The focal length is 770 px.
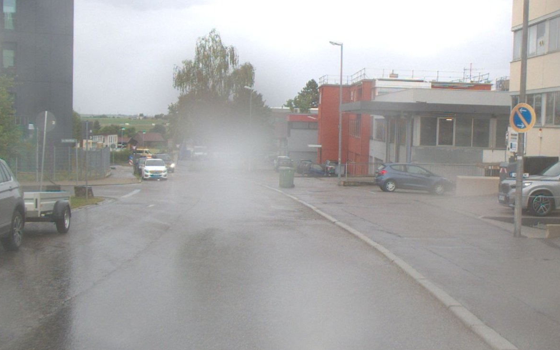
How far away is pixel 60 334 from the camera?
23.2 ft

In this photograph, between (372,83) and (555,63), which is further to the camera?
(372,83)

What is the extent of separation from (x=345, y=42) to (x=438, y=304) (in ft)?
124

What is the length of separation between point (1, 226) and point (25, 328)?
231 inches

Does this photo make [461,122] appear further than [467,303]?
Yes

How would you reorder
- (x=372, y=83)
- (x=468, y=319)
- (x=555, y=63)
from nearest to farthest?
(x=468, y=319) → (x=555, y=63) → (x=372, y=83)

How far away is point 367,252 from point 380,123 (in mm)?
56670

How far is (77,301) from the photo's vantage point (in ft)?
29.0

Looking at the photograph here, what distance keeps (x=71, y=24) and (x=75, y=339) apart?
6598cm

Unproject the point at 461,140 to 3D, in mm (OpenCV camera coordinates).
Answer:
(12641, -2315, 53035)

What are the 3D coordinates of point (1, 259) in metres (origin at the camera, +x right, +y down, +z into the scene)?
(-4.41, 1.28, 12.47)

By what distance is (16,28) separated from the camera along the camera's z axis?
2671 inches

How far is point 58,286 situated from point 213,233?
757cm

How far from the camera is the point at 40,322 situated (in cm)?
765

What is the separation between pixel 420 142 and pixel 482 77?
2464cm

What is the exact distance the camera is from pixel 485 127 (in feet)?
174

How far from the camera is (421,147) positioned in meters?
52.9

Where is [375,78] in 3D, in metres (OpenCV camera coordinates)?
(9.21, -8.95, 74.12)

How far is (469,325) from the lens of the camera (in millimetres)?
7362

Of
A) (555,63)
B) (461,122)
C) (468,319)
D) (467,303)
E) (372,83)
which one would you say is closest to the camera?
(468,319)

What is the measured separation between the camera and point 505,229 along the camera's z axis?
1727 cm

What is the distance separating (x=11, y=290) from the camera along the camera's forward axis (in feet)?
31.8
